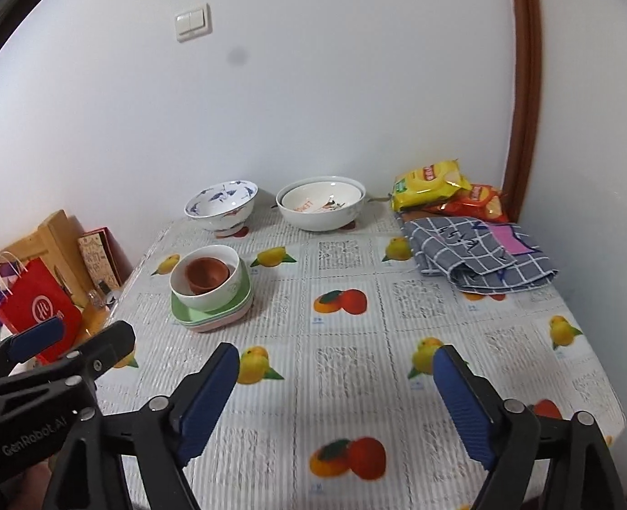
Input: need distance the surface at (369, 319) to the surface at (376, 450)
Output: 195 millimetres
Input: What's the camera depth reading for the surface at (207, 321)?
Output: 388 millimetres
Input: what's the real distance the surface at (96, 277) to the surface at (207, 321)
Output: 768 millimetres
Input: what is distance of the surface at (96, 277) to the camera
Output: 805 millimetres
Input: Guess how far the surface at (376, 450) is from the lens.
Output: 247 millimetres
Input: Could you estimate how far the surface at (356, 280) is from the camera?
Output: 472 millimetres
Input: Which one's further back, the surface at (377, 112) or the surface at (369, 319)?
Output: the surface at (377, 112)
